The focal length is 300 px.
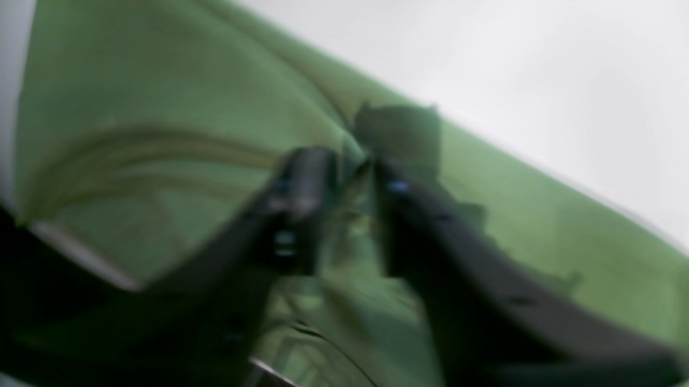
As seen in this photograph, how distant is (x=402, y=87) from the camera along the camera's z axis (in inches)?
5.06

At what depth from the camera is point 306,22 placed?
13.3 cm

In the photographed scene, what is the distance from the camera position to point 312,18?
0.132m
